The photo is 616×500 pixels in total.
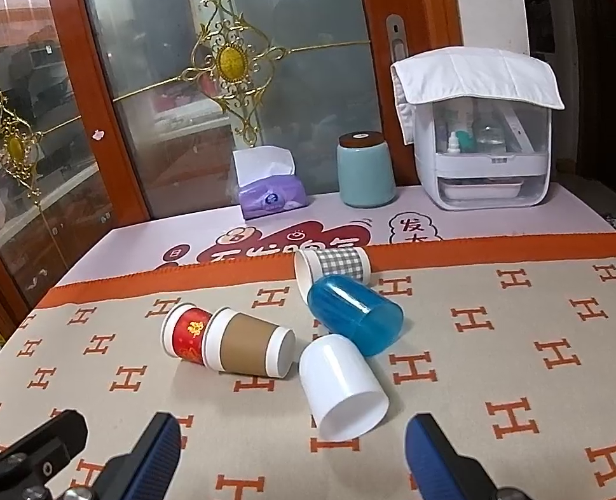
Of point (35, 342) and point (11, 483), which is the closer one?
point (11, 483)

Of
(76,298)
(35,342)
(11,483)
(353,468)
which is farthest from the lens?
(76,298)

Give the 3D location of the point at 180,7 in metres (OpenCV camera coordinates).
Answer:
(-0.265, -0.548, 0.704)

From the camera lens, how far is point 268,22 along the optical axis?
724 mm

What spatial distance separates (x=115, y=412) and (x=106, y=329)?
0.625ft

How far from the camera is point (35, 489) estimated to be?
0.249 ft

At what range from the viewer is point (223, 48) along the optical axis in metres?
0.751

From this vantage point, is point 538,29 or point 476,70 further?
point 538,29

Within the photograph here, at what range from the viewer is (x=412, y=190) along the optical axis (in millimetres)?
812

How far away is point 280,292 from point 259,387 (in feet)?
0.577

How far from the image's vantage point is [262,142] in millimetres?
861

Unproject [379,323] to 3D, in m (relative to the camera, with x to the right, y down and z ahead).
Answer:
(0.075, 0.075, 0.398)

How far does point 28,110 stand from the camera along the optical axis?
2.750 ft

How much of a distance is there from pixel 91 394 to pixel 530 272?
62.5cm

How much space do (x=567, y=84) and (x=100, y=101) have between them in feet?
10.977

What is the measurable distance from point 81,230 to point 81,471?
0.970 meters

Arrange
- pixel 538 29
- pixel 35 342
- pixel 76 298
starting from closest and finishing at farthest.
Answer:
pixel 35 342 < pixel 76 298 < pixel 538 29

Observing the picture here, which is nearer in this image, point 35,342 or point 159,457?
point 159,457

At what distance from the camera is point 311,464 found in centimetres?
30.4

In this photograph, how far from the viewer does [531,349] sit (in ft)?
1.228

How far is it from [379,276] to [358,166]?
0.262 metres

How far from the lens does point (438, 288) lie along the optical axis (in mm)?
498

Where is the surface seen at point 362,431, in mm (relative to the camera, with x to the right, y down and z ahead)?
(51, 163, 322)
